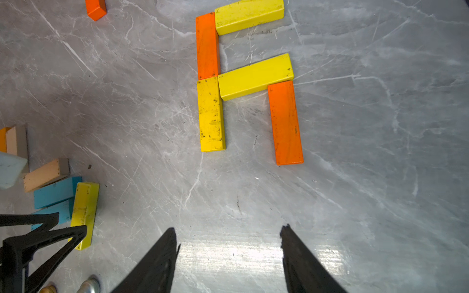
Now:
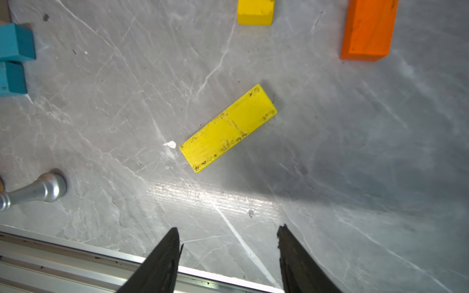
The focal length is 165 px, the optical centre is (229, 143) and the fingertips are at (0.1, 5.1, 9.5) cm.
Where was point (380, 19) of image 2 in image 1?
[291, 140]
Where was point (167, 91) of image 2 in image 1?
[165, 204]
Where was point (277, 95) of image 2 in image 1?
[240, 196]
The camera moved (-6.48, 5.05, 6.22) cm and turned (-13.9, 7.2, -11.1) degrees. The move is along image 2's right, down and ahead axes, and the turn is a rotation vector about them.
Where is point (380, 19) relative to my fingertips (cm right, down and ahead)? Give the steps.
Match in image 1: (291, 140)
Lens distortion: small
With the camera's turn undone = (291, 140) rotated by (13.9, -7.2, 11.1) degrees = (273, 110)
Shift in x = 273 - 380 = -107 px
Pixels from centre = 273 - 229 = 44 px
Depth = (focal length · move right - pixels from centre · move ahead) / shift = (165 · (-6.48) - 44 · 6.22) / (-107) = (-1069.2 - 273.68) / (-107) = -1342.88 / (-107) = 12.6 cm
Right of the camera ≈ 11.6 cm
Down from the camera ≈ -8.9 cm
From the fingertips = (right, down, depth) - fingertips = (11.6, -8.9, 12.6) - (0.1, 5.1, 9.5) = (11.5, -14.0, 3.1) cm
Is that point where the fingertips would close? no
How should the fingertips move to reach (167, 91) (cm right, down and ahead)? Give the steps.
Match in image 1: (165, 204)
Lens distortion: small, but non-square pixels can throw off triangulation
Estimated depth ≈ 16.5 cm
Right of the camera ≈ -6.2 cm
Down from the camera ≈ -4.8 cm
From the fingertips = (right, down, depth) - fingertips = (-6.2, -4.8, 16.5) - (0.1, 5.1, 9.5) = (-6.3, -9.9, 7.0) cm
Is that point where the fingertips would close? no
